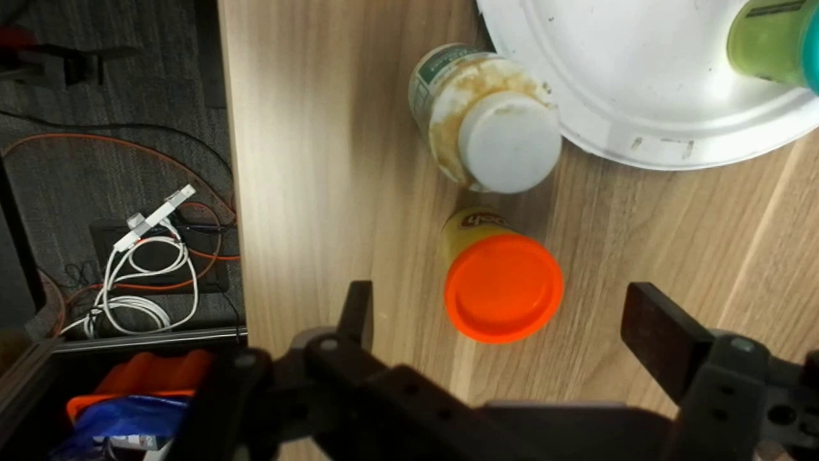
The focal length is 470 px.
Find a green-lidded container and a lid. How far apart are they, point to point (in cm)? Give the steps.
Green-lidded container: at (775, 29), depth ≈ 18.7 cm
Lid: at (504, 279), depth ≈ 19.8 cm
Gap across the image ≈ 14.5 cm
Depth gap = 19.8 - 18.7 = 1.1 cm
Straight-line distance = √(gap across the image² + depth gap²) = √(14.5² + 1.1²) = 14.5 cm
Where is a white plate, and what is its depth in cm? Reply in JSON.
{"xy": [663, 113], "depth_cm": 22.3}
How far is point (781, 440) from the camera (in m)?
0.115
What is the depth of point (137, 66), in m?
1.157
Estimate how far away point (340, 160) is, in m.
0.222
